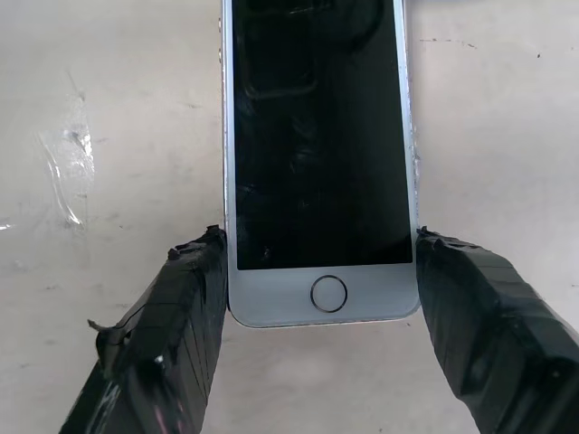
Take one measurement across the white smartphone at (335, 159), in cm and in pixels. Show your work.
Real size ~ 5.4 cm
Edges: (224, 164), (412, 157)
Size in pixels = sqrt((412 - 224)**2 + (164 - 157)**2) = 188 px
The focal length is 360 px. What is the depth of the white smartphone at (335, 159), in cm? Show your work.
Distance = focal length * real size / size in pixels = 360 * 5.4 / 188 = 10.3 cm
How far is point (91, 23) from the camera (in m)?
0.117
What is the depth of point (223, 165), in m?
0.104
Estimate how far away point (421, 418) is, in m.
0.114
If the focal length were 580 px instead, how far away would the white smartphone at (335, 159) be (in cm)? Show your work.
Distance = focal length * real size / size in pixels = 580 * 5.4 / 188 = 16.7 cm
